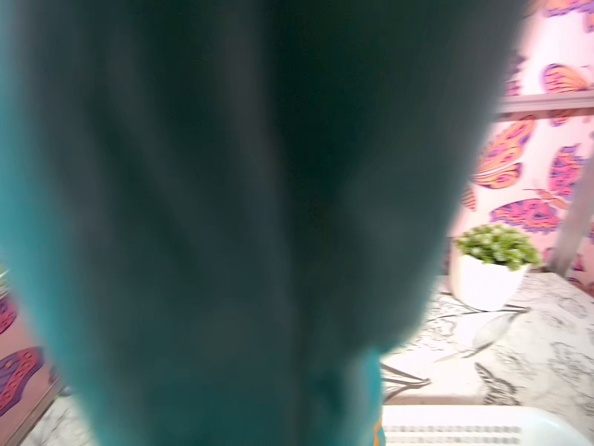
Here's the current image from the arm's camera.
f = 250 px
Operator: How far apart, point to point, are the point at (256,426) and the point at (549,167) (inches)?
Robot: It's about 33.0 in.
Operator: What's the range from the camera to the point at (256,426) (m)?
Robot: The point at (256,426) sits about 0.070 m away.
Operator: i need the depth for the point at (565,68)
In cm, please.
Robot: Approximately 54.3 cm.
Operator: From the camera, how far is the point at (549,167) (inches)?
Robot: Estimated at 24.3 in.
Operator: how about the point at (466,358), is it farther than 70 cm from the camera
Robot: no
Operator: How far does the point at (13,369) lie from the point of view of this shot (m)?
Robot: The depth is 0.423 m.
